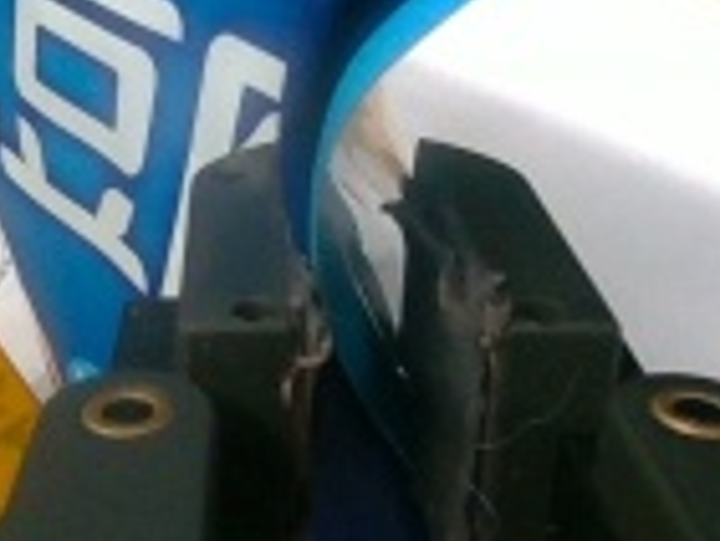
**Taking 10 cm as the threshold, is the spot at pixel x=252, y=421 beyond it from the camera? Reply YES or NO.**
NO

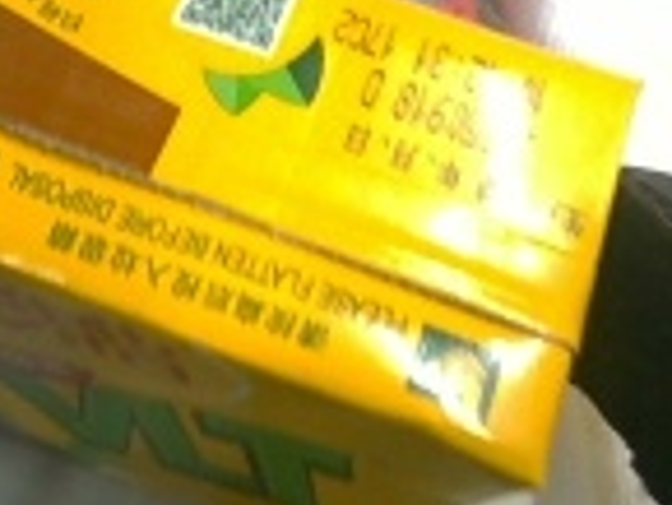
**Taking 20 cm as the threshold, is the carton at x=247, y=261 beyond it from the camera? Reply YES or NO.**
NO

